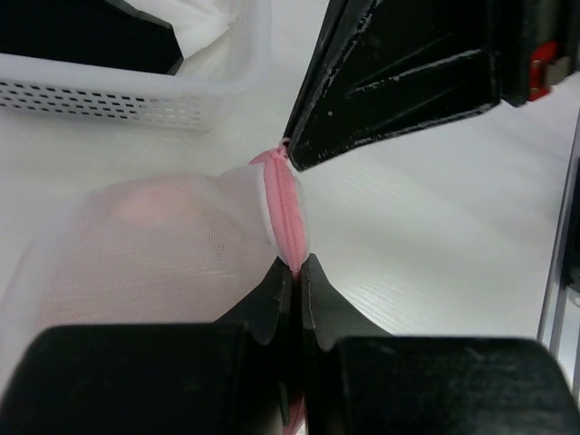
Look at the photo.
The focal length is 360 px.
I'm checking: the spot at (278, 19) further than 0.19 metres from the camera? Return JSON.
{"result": true}
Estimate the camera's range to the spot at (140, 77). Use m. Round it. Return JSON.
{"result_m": 0.23}
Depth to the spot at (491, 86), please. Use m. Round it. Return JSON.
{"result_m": 0.12}
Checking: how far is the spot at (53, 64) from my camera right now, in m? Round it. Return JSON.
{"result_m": 0.22}
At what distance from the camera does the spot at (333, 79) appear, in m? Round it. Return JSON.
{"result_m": 0.13}
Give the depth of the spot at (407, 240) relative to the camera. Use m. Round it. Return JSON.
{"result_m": 0.36}
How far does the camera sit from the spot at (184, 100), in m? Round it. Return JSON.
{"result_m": 0.27}
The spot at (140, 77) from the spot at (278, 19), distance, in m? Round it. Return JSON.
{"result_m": 0.26}
